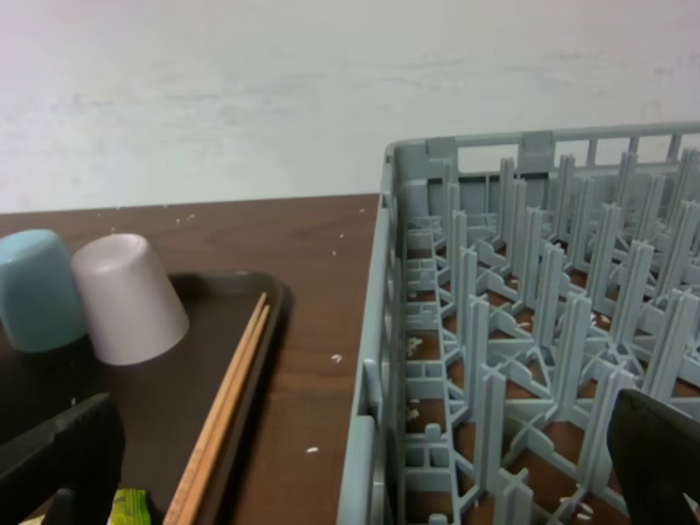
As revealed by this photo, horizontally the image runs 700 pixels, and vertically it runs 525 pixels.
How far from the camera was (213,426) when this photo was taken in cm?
29.9

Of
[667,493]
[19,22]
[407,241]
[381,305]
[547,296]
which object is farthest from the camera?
[19,22]

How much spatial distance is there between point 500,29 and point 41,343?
53.3 centimetres

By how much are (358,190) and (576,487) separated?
43.9cm

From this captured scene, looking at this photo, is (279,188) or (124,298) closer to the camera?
(124,298)

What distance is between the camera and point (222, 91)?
1.861 ft

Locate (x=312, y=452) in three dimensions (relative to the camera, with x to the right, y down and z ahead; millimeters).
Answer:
(-22, 115, 286)

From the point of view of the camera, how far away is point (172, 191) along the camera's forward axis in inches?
25.35

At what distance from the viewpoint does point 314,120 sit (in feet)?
1.876

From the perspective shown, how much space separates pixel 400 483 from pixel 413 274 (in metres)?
0.216

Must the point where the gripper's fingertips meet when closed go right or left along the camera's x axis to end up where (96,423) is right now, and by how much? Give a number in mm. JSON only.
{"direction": "left", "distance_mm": 49}

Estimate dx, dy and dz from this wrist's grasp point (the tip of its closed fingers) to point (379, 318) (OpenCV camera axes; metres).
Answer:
(0.011, -0.008, 0.129)

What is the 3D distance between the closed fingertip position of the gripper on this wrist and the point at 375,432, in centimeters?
8.7

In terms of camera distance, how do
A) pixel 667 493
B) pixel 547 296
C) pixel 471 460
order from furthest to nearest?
pixel 547 296 > pixel 471 460 > pixel 667 493

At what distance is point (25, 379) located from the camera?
1.224 feet

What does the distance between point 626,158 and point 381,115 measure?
0.271 metres

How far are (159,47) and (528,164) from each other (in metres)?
0.433

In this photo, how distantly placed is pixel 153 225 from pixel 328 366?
363mm

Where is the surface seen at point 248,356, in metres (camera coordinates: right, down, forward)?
(-0.075, 0.070, 0.355)

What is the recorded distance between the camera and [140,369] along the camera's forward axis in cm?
36.9

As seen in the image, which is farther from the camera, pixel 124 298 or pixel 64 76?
pixel 64 76

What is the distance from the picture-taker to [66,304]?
39.6cm

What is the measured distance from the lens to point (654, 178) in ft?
1.210

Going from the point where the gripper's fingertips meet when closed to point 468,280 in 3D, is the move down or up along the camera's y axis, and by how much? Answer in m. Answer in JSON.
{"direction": "up", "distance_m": 0.023}

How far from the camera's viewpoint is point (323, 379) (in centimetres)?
33.7

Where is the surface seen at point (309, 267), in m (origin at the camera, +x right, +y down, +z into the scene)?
(-0.039, 0.005, 0.470)

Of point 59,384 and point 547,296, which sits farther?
point 59,384
